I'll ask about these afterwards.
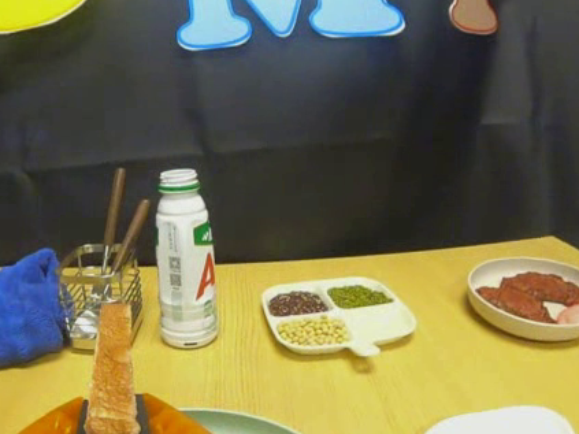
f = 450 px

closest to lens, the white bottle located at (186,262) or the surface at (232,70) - the white bottle located at (186,262)
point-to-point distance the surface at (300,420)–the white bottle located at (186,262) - 20.5 cm
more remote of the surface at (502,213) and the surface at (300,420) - the surface at (502,213)
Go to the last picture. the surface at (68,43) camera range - 60.1 cm
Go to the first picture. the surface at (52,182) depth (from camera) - 64.7 cm
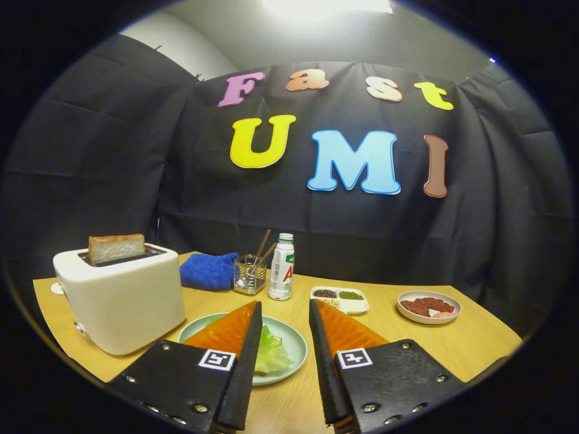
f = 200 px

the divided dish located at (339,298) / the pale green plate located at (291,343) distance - 26.5 cm
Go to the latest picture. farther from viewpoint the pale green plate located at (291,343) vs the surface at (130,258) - the pale green plate located at (291,343)
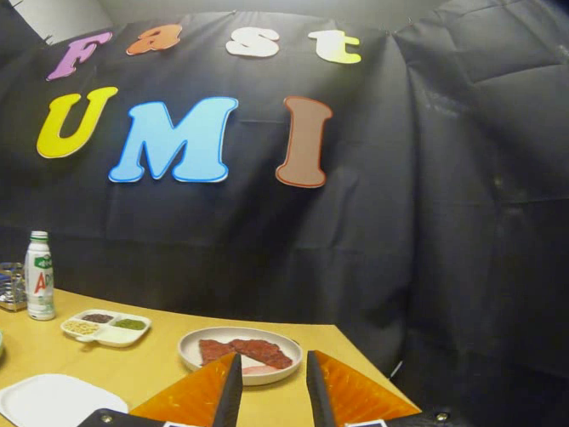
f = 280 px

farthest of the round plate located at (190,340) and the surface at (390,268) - the surface at (390,268)
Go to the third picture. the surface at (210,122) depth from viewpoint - 72.6 cm
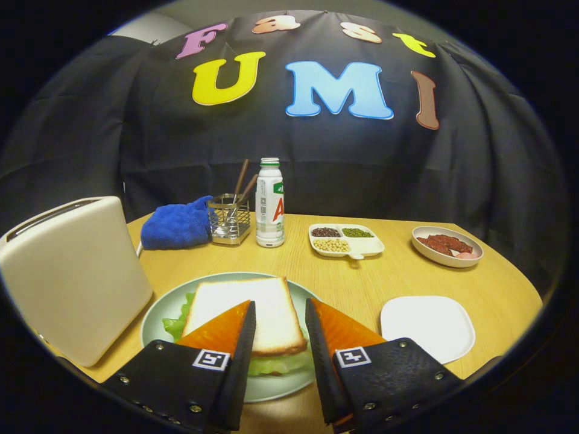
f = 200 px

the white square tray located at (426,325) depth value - 16.4 cm
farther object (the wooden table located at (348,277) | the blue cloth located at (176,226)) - the blue cloth
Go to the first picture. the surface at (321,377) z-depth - 40.8 cm
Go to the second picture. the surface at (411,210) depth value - 66.1 cm
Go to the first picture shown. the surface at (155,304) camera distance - 55.6 cm
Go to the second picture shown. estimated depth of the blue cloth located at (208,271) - 51.1 cm
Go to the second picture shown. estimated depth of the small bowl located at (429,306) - 39.8 cm
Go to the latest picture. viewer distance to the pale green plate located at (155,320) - 15.1 cm
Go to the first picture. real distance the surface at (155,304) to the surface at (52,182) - 30.0 cm
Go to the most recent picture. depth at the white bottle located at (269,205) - 39.3 cm
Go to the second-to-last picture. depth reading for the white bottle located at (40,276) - 37.6 cm
